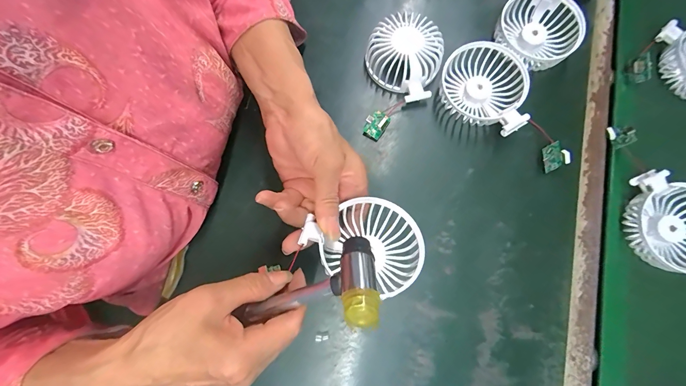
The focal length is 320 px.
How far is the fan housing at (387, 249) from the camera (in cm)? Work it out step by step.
Opposite edges: (306, 216), (422, 267)
Real size ≈ 11.5 cm
Size in pixels = √((422 - 306)² + (267 - 216)²) = 127 px
Distance from the camera = focal length · real size / size in pixels = 320 · 11.5 / 127 = 29.0 cm
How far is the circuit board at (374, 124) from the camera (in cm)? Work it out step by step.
Opposite edges: (383, 112), (367, 138)
Real size ≈ 3.4 cm
Size in pixels = √((383 - 367)² + (138 - 112)²) = 31 px
Distance from the camera = focal length · real size / size in pixels = 320 · 3.4 / 31 = 35.1 cm
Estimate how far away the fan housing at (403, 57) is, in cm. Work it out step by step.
Opposite edges: (405, 11), (405, 102)
Real size ≈ 10.4 cm
Size in pixels = 102 - 11 = 91 px
Distance from the camera = focal length · real size / size in pixels = 320 · 10.4 / 91 = 36.6 cm
